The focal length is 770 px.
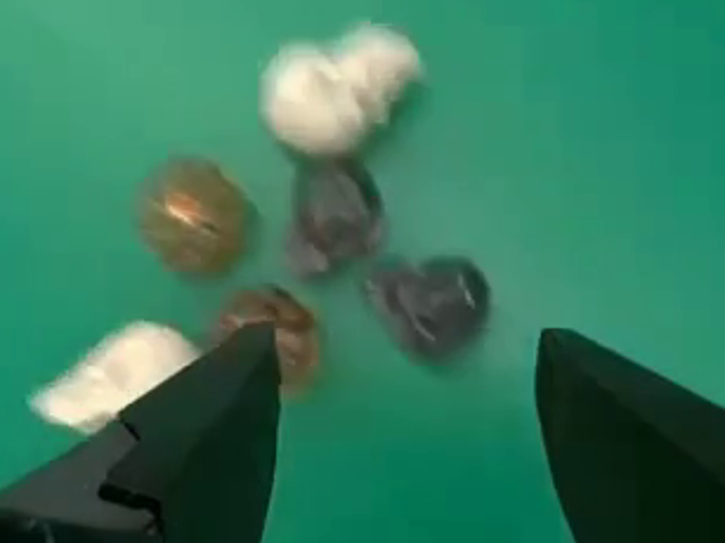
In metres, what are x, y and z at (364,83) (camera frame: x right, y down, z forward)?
(0.000, -0.039, 0.159)

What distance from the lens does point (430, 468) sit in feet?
0.517

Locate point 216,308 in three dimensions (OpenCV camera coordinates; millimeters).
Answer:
(-32, 8, 165)

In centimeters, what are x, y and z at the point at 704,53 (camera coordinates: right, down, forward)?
(7.3, -4.7, 16.3)

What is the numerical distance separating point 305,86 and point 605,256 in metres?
0.071

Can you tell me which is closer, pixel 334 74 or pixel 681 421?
pixel 681 421

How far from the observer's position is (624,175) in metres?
0.161

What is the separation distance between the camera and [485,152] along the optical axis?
0.166m

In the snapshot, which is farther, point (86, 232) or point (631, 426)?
point (86, 232)

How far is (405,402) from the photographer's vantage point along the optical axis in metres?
0.161

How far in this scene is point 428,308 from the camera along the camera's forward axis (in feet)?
0.531

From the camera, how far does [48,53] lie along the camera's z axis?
0.179m

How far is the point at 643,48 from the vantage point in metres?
0.166

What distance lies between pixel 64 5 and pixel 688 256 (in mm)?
153

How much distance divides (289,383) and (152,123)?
6.7 centimetres

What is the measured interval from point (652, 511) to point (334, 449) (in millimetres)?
94

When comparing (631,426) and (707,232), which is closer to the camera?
(631,426)

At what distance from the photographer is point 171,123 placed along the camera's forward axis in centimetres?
17.3

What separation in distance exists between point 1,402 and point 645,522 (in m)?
0.143

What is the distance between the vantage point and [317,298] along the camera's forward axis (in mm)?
165
